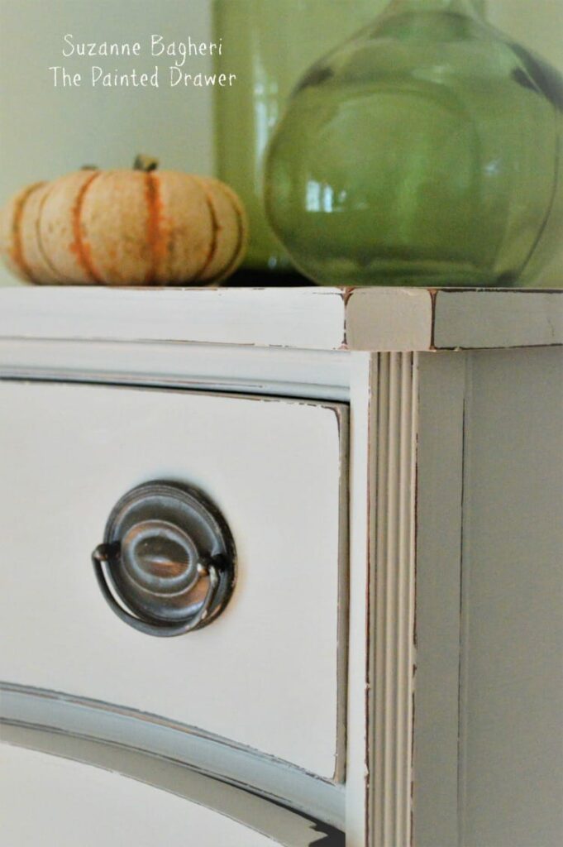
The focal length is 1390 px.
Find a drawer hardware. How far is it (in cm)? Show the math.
Position in the image: (165, 559)
Edges: (159, 481), (172, 635)
Size in the image = sqrt((172 - 159)**2 + (635 - 481)**2) = 155 px
Real size ~ 6.2 cm
Distance = focal length * real size / size in the image = 1390 * 6.2 / 155 = 55.6 cm
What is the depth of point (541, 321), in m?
0.55
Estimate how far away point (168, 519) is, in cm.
55.6
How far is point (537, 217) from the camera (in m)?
0.60
